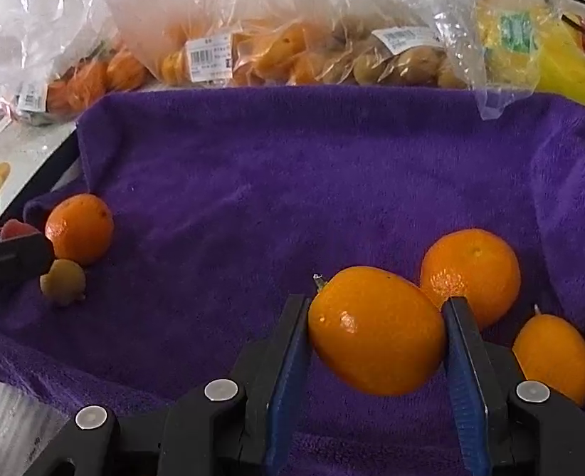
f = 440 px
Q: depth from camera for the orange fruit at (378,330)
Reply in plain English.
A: I'd say 3.9 inches.
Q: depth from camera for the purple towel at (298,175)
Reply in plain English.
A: I'd say 10.0 inches.
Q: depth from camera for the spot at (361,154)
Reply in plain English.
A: I'd say 10.1 inches.
